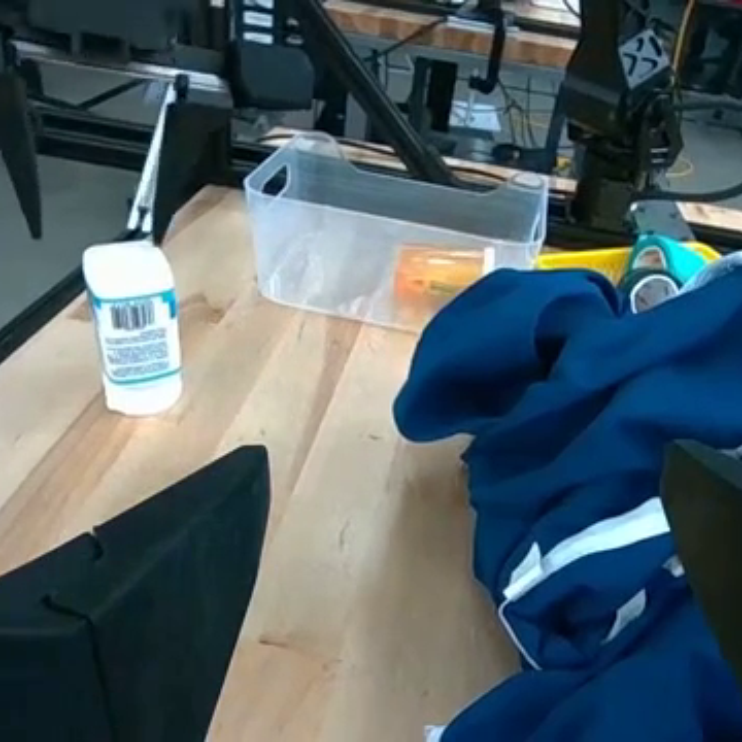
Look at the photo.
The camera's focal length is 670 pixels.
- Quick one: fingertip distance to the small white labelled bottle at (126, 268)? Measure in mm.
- Estimated at 270 millimeters.
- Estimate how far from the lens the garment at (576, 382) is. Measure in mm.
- I'd estimate 221 millimeters.
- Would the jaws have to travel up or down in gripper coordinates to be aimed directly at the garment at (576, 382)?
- Shift down.
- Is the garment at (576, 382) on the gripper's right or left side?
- Right.
